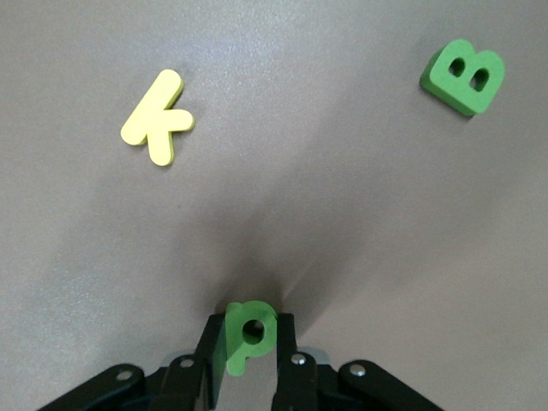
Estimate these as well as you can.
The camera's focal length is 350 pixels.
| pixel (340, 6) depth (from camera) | 5.6 inches |
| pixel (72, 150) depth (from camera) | 5.5 inches |
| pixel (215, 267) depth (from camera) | 6.1 inches |
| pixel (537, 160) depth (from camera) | 6.4 inches |
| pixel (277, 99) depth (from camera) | 5.7 inches |
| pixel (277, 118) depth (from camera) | 5.8 inches |
